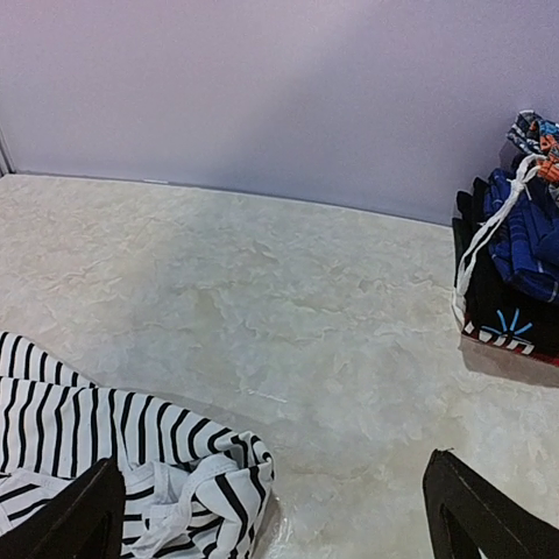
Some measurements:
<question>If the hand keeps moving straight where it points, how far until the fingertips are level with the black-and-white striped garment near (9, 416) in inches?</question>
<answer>~5.8 inches</answer>
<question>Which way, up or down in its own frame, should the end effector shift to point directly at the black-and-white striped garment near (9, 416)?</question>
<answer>down</answer>
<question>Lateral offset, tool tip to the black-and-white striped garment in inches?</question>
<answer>left by 9.2 inches</answer>
